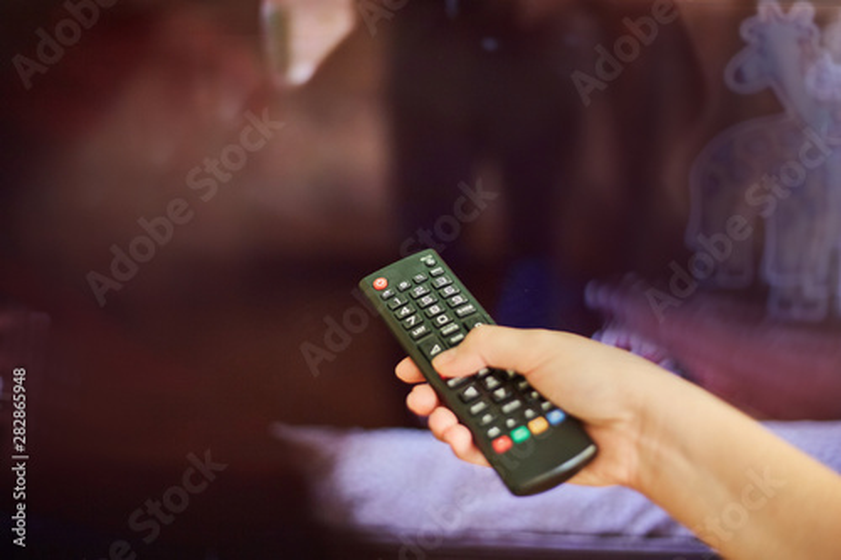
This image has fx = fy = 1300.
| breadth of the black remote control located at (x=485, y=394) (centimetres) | 4.1 |
